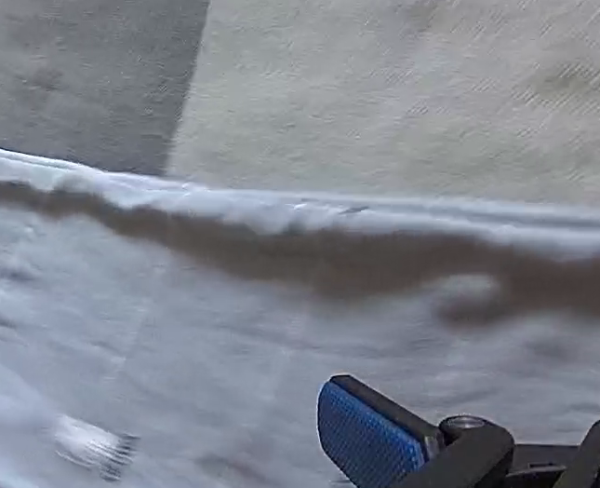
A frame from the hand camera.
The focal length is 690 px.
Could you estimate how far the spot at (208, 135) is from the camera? ~9.1 inches
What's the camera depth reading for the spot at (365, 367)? ~7.2 inches
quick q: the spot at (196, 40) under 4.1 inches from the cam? nope
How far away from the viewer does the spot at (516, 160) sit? ~6.6 inches
